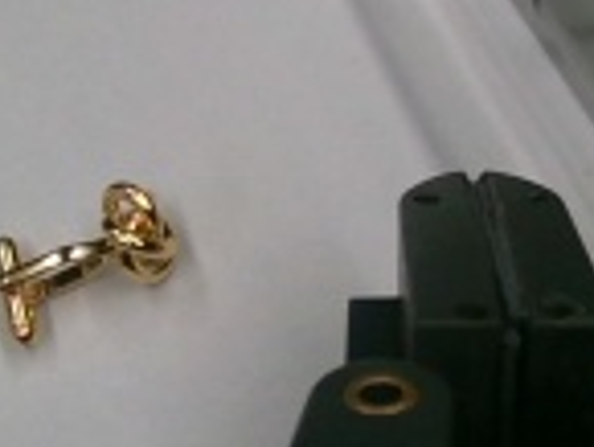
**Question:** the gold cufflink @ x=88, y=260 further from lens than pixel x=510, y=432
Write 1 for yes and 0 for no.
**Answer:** 1

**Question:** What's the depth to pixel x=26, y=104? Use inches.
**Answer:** 6.0

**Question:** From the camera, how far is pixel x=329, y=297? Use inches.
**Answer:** 5.0

